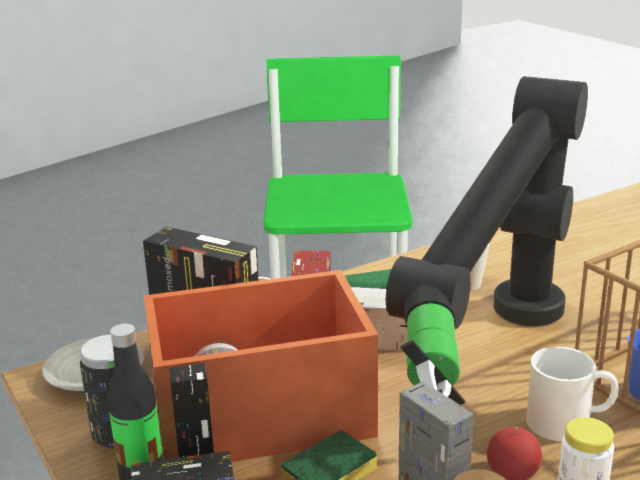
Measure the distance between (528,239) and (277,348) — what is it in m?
0.54

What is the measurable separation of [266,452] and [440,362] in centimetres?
27.5

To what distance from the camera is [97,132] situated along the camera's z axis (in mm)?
4665

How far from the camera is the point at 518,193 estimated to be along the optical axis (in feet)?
4.69

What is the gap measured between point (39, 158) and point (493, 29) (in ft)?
12.91

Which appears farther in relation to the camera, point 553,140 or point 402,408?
point 553,140

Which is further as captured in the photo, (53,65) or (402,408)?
(53,65)

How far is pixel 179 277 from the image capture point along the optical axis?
4.754 ft

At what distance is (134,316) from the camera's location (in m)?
3.12

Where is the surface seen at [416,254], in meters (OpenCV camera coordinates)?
(0.194, 0.029, 1.840)

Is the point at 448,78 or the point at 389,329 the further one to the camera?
the point at 448,78

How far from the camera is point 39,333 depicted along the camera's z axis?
3.04 metres

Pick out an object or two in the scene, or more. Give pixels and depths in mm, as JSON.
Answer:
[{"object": "jar", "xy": [586, 450], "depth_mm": 1123}, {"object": "sponge", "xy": [331, 460], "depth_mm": 1218}]

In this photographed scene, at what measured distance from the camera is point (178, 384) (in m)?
1.12

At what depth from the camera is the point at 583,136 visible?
15.470 feet

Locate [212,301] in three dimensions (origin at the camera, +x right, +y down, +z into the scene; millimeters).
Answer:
(-161, 92, 1367)

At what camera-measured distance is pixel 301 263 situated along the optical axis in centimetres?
165.1

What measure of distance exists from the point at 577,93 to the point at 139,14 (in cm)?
357.7
